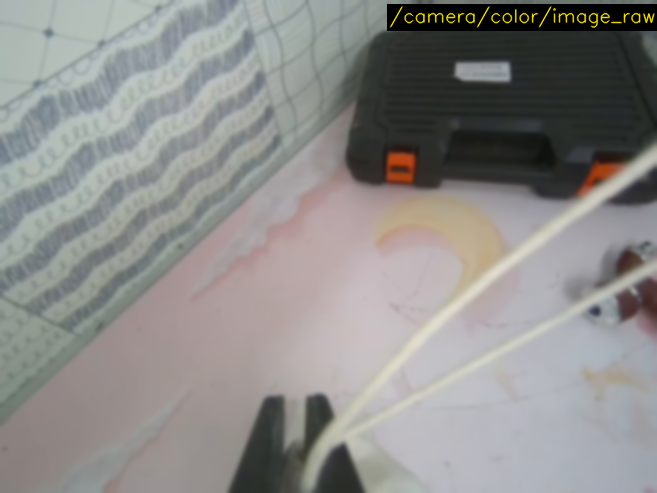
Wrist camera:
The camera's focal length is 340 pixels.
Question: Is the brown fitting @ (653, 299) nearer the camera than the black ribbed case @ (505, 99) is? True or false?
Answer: true

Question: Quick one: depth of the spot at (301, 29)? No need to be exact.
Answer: 49 centimeters

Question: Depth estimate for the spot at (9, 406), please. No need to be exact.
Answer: 42 centimeters

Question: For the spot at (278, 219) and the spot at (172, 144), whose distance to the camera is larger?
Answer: the spot at (278, 219)

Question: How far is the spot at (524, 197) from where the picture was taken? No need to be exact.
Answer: 48 centimeters

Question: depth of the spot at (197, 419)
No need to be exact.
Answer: 38 centimeters

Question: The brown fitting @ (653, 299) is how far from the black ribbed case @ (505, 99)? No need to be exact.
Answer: 26 centimeters

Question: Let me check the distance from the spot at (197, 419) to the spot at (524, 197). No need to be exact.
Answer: 48 centimeters

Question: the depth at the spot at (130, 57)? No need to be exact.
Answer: 33 centimeters

